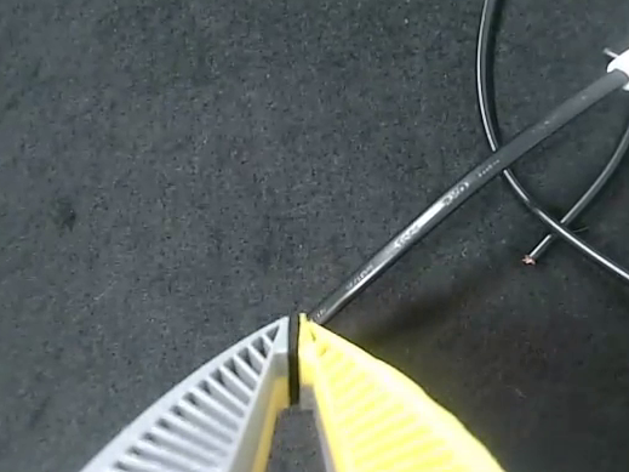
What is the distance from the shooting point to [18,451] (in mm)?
161

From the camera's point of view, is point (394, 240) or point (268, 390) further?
point (394, 240)

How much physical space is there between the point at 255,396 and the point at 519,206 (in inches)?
3.45

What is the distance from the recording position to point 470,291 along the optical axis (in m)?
0.143

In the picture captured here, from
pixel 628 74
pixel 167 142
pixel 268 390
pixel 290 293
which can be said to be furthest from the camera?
pixel 167 142

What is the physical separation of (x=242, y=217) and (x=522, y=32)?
0.096 meters

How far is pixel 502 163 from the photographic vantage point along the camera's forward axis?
131 millimetres

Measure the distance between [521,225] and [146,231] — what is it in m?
0.109

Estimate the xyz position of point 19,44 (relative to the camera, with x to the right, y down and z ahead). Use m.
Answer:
(-0.105, -0.068, 0.200)

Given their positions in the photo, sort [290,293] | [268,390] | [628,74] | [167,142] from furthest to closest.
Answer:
[167,142] > [290,293] > [628,74] > [268,390]

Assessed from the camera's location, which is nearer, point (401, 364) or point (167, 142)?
point (401, 364)

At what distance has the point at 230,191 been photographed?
16.6 centimetres

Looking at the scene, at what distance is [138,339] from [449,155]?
10.3 cm

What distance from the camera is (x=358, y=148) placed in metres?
0.160

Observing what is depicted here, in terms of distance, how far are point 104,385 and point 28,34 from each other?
5.06 inches

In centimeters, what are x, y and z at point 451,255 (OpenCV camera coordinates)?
(3.7, 0.5, 14.6)

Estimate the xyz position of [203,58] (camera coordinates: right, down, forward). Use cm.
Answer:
(-3.6, -5.7, 18.1)

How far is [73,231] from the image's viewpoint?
17.6 cm

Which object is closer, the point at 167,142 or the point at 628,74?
the point at 628,74

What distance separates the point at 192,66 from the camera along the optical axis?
0.181 metres

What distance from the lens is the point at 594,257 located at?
0.136m

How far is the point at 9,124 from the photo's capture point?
0.192 metres
